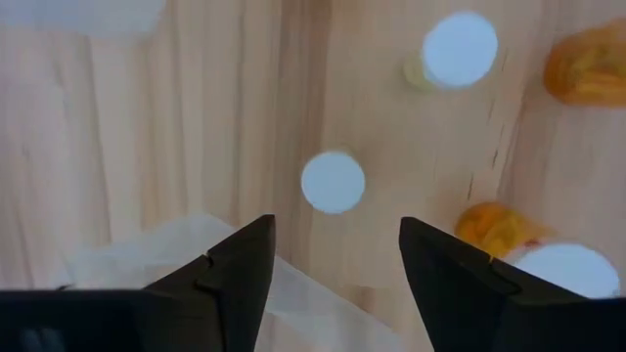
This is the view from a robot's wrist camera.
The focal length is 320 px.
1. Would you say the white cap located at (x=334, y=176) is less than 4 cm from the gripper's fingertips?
Yes.
